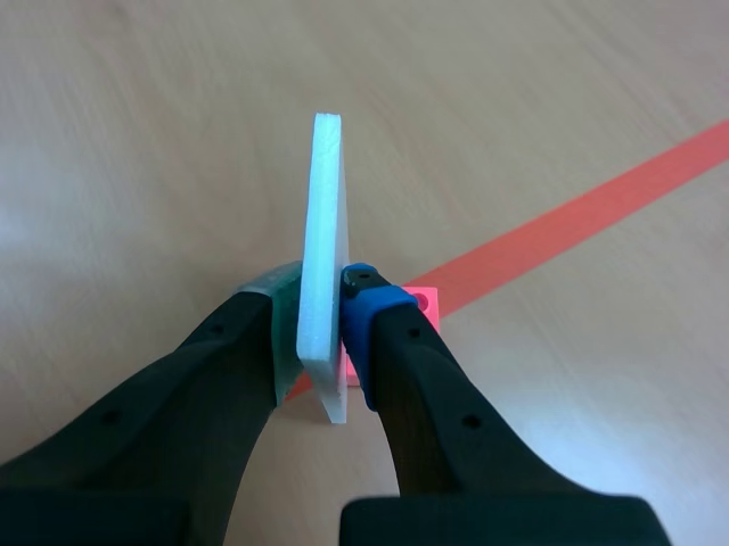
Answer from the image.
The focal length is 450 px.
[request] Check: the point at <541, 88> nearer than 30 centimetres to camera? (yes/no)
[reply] Yes.
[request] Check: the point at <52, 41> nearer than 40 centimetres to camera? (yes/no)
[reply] Yes.
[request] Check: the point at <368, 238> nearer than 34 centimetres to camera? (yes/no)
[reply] Yes.
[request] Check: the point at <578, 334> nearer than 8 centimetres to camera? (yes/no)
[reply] No.
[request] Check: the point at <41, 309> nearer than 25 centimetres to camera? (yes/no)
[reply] Yes.
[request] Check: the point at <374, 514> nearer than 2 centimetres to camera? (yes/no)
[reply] No.
